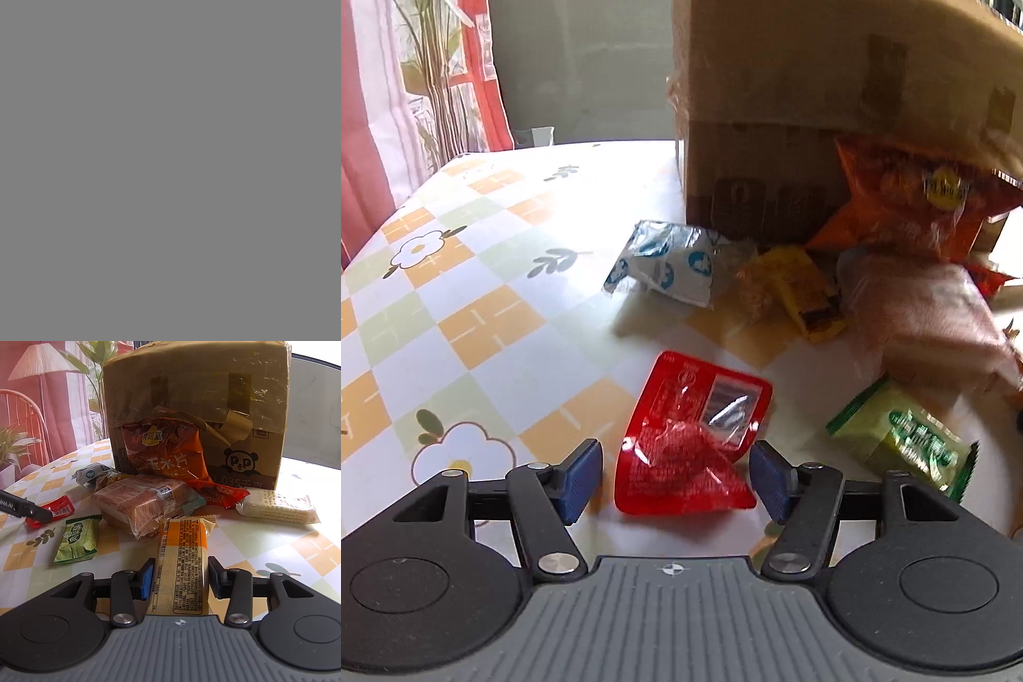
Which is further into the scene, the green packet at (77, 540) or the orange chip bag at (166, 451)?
the orange chip bag
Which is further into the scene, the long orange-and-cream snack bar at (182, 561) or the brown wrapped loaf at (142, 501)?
the brown wrapped loaf
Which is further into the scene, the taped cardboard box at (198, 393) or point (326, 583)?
the taped cardboard box at (198, 393)
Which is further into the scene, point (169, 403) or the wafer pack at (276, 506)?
point (169, 403)
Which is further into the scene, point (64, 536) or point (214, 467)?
point (214, 467)
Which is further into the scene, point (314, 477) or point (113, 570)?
point (314, 477)
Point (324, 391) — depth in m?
0.871m
